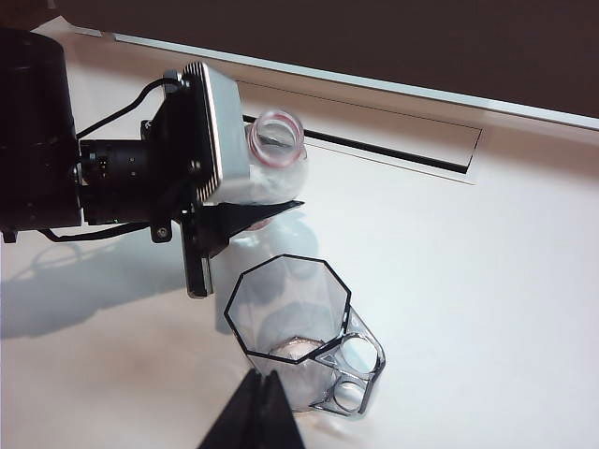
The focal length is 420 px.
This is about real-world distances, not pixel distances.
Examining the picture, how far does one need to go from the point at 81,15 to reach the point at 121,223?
0.67 m

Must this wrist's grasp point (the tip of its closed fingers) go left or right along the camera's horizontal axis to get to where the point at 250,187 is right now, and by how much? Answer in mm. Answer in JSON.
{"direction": "left", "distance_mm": 23}

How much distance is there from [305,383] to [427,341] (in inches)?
4.89

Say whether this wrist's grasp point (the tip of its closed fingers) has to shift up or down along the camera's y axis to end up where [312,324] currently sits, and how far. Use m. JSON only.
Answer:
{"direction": "down", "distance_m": 0.046}

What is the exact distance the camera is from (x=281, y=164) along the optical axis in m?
0.25

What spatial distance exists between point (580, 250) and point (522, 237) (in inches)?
2.06

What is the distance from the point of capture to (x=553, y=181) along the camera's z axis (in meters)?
0.48

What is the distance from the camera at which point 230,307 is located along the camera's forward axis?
272 millimetres

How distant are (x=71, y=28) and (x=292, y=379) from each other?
34.64 inches

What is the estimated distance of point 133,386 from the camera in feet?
1.14

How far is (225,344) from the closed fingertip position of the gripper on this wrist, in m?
0.29

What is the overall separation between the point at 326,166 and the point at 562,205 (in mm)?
260

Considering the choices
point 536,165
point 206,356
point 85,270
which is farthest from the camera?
point 536,165

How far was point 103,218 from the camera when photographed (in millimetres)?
281

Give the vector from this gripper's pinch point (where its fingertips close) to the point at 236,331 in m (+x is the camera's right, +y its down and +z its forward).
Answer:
(-0.033, 0.029, 0.164)

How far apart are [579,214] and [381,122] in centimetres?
25.9

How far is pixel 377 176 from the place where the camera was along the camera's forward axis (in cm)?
50.3

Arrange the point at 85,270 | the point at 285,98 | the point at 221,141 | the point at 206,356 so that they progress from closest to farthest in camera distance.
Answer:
1. the point at 221,141
2. the point at 206,356
3. the point at 85,270
4. the point at 285,98

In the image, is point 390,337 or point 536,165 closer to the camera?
point 390,337

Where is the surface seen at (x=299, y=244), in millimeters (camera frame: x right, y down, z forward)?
(-6, 22, 439)

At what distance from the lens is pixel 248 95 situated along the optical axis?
0.64 meters

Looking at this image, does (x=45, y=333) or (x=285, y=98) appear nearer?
(x=45, y=333)

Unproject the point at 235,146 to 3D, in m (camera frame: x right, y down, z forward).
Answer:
(-0.038, -0.042, 0.233)

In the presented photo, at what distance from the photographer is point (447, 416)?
1.043 feet

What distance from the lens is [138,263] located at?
435 millimetres

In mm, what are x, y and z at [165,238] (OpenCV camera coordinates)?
(-98, 11, 300)

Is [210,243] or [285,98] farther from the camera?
[285,98]
